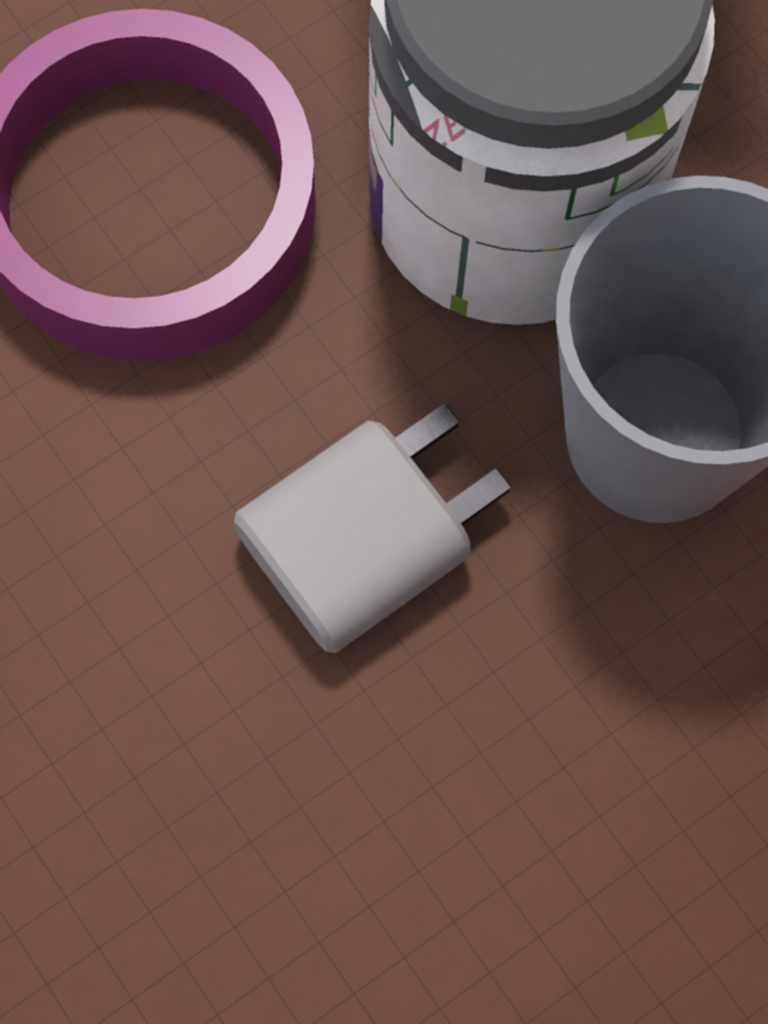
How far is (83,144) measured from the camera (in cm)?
54.2

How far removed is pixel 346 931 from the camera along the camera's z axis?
48.2cm

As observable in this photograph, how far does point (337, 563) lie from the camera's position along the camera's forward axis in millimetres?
485

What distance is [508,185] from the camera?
0.443m

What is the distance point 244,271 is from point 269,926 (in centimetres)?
16.7

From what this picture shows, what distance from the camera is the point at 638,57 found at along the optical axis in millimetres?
422

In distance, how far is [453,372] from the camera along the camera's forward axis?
52.4 cm

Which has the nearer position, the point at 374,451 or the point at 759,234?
the point at 759,234

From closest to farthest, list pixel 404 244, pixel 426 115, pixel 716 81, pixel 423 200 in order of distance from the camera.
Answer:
pixel 426 115 < pixel 423 200 < pixel 404 244 < pixel 716 81

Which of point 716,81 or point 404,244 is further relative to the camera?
point 716,81

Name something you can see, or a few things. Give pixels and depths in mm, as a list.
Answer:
- cup (668, 347): 518 mm

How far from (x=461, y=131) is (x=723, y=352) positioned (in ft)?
0.364

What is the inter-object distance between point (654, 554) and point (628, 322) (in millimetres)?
61

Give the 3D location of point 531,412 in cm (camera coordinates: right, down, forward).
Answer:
(3.9, -2.7, 52.1)

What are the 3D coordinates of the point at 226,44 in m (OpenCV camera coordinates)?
(-0.042, -0.126, 0.524)

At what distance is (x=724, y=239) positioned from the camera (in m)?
0.467

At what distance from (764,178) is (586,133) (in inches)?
5.16

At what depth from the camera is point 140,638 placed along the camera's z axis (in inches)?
19.78
